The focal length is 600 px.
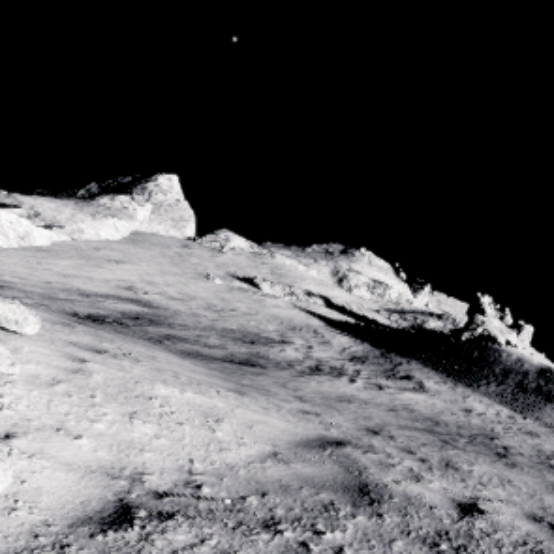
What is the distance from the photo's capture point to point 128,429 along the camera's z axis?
16.7 ft

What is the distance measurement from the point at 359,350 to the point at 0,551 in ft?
95.9

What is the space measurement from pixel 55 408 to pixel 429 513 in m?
3.16

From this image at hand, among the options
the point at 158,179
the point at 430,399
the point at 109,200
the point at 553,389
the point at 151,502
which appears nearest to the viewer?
the point at 151,502

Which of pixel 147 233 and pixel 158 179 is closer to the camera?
pixel 147 233

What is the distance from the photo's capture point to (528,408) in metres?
23.1

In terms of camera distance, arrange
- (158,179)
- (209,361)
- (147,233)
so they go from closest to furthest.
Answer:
(209,361)
(147,233)
(158,179)

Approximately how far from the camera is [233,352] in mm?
20950

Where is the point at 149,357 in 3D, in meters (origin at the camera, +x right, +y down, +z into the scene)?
(-1.91, 1.30, 9.53)

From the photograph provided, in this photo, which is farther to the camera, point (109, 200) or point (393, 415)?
point (109, 200)

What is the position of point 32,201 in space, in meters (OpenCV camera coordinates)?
(-14.76, -4.07, 41.87)

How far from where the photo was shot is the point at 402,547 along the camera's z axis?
3892 mm

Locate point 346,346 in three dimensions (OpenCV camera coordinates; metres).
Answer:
(3.74, 3.79, 31.87)

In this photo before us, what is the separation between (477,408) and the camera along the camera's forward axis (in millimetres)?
20964

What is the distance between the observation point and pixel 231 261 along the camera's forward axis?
47.6m

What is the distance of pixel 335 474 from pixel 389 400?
1184 cm

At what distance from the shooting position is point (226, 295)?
1404 inches

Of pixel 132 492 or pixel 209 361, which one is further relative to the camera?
pixel 209 361

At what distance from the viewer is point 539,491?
727cm

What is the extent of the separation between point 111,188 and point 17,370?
5535 cm

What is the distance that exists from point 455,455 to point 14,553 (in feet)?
23.0

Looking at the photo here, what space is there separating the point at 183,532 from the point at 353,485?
208 centimetres

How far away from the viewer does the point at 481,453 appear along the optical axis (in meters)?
10.1
